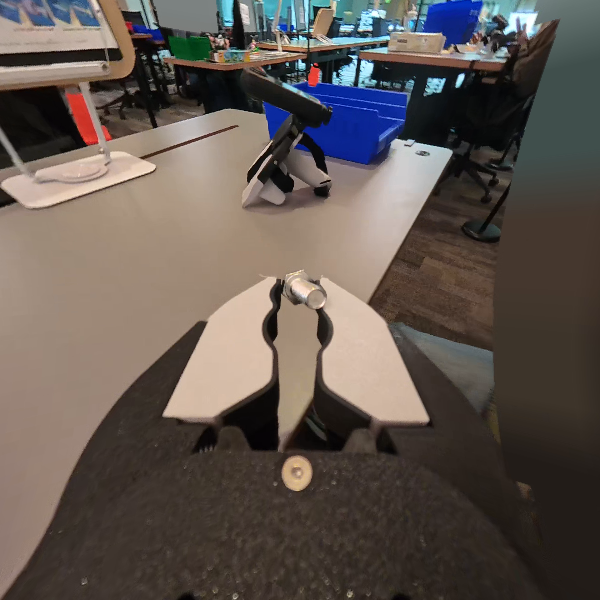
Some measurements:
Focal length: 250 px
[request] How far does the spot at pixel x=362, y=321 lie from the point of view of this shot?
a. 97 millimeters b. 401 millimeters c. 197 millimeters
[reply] a
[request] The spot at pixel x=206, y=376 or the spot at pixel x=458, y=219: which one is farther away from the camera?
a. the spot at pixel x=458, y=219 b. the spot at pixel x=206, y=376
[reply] a
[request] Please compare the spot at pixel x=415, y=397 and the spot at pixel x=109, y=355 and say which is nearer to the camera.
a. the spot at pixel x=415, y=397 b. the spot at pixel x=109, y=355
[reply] a
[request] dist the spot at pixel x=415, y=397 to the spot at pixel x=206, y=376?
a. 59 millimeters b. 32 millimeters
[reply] a
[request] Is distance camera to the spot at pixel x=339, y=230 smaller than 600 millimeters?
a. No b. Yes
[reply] b
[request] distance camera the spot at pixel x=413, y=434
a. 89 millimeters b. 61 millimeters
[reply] b
